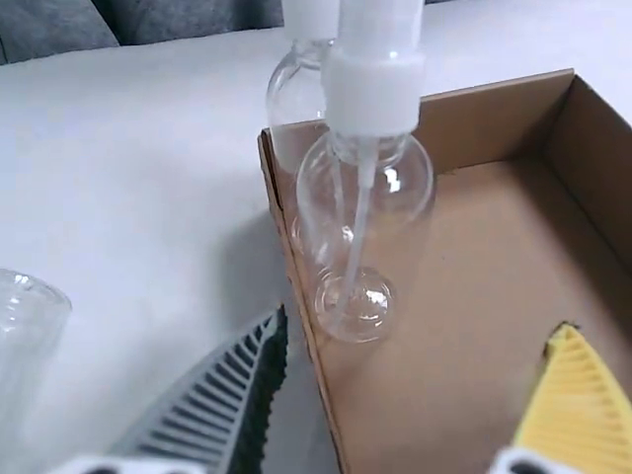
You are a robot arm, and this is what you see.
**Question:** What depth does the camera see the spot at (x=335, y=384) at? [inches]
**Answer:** 7.1 in.

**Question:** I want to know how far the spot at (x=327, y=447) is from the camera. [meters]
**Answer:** 0.178 m.

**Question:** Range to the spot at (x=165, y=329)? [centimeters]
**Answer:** 20.0 cm.

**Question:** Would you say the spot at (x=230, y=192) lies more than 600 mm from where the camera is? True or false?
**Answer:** False.

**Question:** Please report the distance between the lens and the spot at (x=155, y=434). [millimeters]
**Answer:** 82 mm.

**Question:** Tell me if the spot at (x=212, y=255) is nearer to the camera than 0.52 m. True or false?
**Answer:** True.

